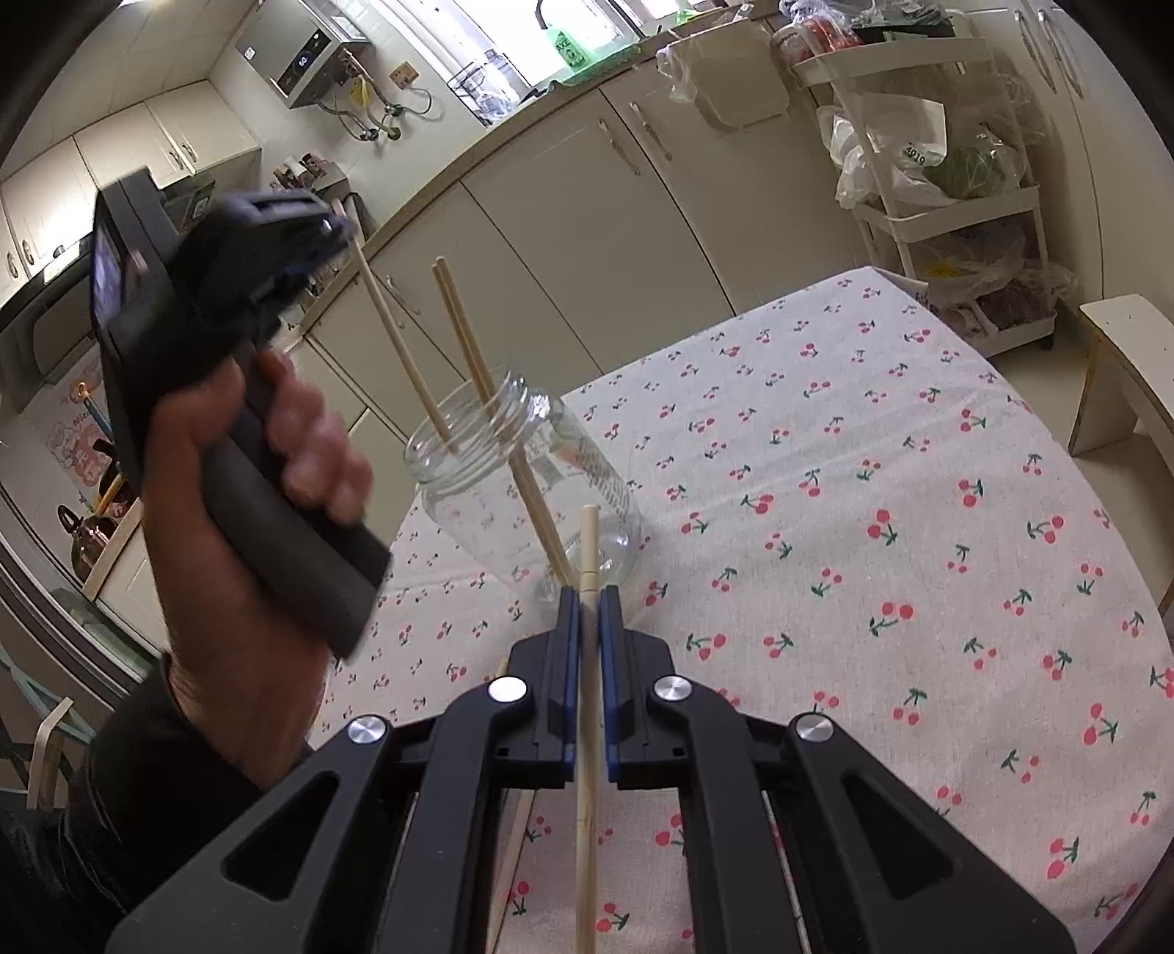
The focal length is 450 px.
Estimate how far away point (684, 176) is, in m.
0.721
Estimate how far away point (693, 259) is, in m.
0.866
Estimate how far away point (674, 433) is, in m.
0.299
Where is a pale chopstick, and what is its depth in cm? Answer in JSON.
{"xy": [442, 428], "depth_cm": 19.5}
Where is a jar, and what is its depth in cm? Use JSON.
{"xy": [470, 494], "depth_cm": 18.8}
